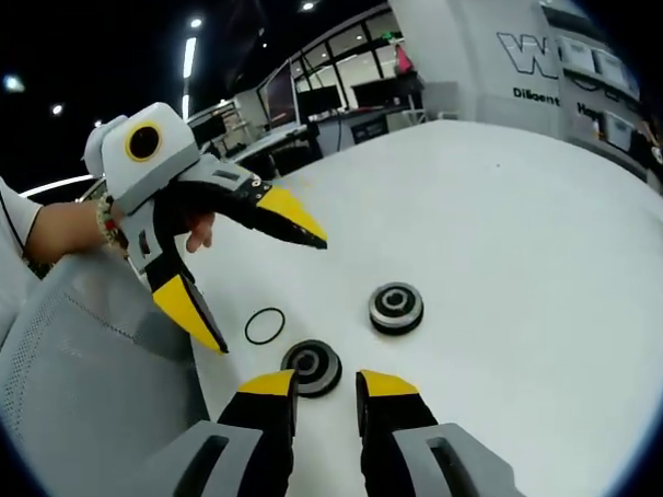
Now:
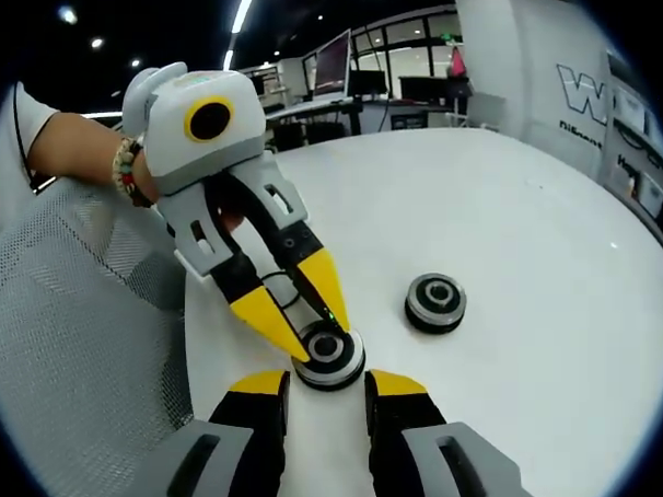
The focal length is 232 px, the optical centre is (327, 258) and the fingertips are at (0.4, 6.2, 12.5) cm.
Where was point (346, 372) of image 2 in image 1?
[325, 380]
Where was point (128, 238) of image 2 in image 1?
[126, 298]
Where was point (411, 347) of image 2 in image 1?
[379, 350]
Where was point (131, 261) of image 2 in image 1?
[133, 319]
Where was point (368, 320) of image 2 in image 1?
[338, 333]
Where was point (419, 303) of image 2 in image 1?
[378, 312]
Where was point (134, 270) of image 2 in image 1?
[138, 328]
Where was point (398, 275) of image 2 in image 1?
[362, 289]
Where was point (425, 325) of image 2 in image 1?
[388, 329]
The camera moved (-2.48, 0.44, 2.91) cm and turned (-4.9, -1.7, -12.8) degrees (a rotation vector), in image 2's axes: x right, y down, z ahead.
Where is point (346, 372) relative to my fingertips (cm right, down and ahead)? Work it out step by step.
Match in image 1: (325, 380)
Lens distortion: too large to triangulate
Estimated depth ≈ 10.9 cm
Right of the camera ≈ 1.0 cm
Down from the camera ≈ 5.9 cm
Offset = (right, down, depth) - fingertips = (1.0, 5.9, 10.9) - (0.4, 6.2, 12.5) = (0.6, -0.3, -1.6) cm
Between the fingers? yes
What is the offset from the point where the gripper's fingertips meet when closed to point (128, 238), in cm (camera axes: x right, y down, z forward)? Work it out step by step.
Match in image 1: (126, 298)
Lens distortion: too large to triangulate
Estimated depth ≈ 18.5 cm
Right of the camera ≈ -22.0 cm
Down from the camera ≈ -2.2 cm
Offset = (right, down, depth) - fingertips = (-22.0, -2.2, 18.5) - (0.4, 6.2, 12.5) = (-22.4, -8.4, 6.0) cm
Between the fingers? no
